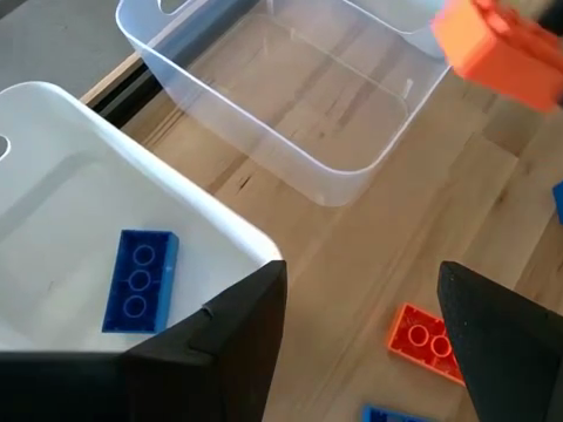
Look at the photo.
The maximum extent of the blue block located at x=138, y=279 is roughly 6.4 centimetres.
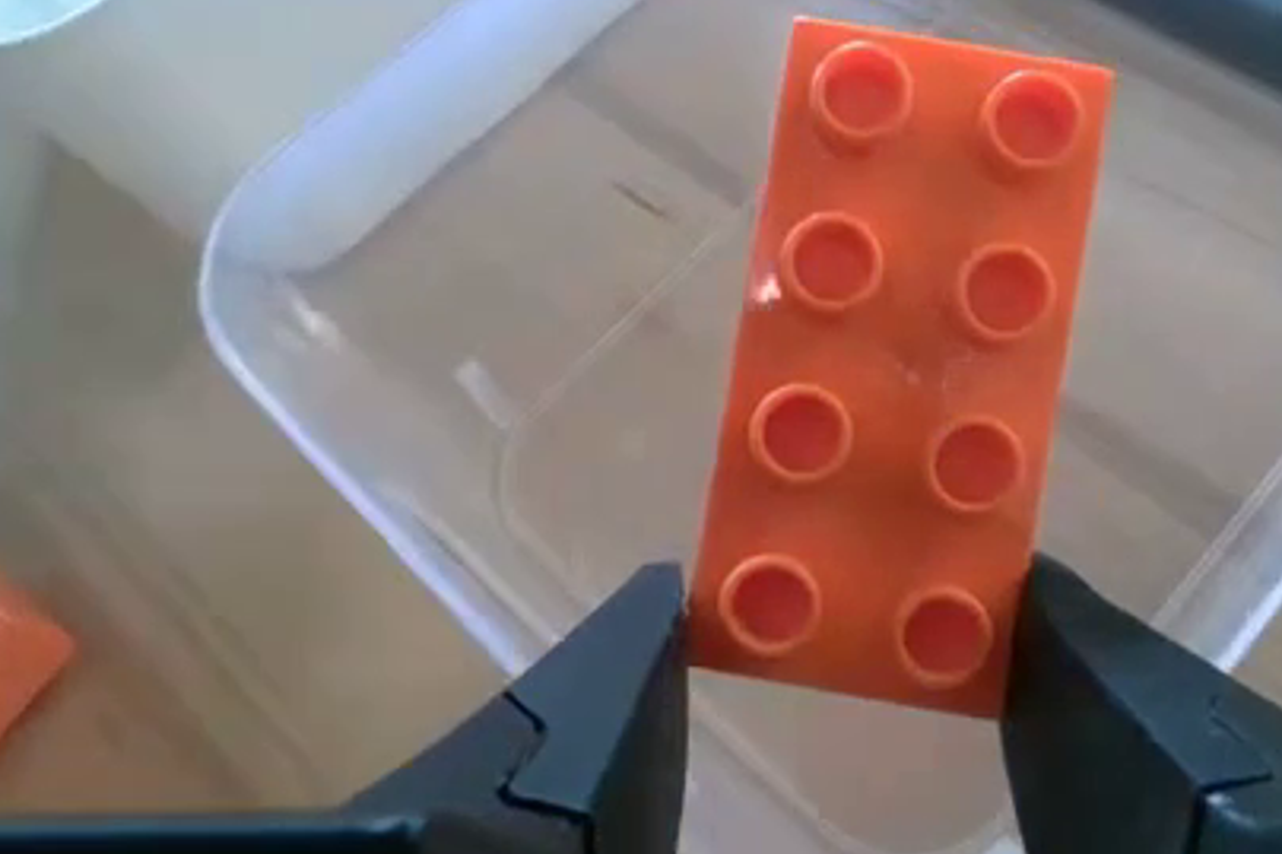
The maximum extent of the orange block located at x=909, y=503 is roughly 6.3 centimetres.
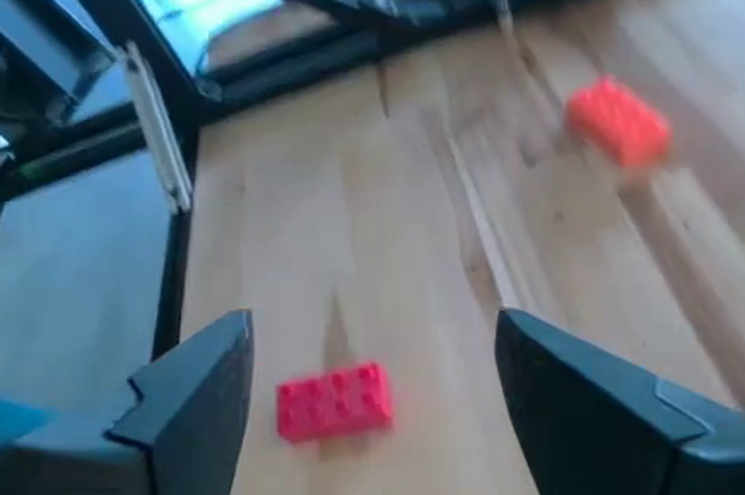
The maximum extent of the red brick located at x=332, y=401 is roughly 6.6 centimetres.
